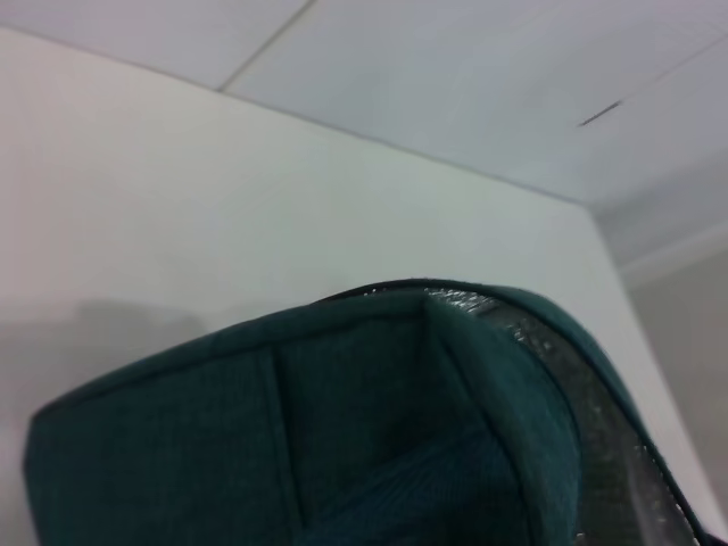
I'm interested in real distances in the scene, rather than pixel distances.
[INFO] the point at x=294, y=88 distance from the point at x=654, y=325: 1297mm
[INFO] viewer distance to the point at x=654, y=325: 1551mm
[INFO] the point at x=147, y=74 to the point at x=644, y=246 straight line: 1047mm
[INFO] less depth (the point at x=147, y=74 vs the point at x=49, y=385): The point at x=49, y=385
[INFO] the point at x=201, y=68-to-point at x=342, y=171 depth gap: 107mm
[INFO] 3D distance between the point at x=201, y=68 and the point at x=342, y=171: 146mm
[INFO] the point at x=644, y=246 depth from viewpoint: 1250mm
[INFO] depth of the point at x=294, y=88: 489mm
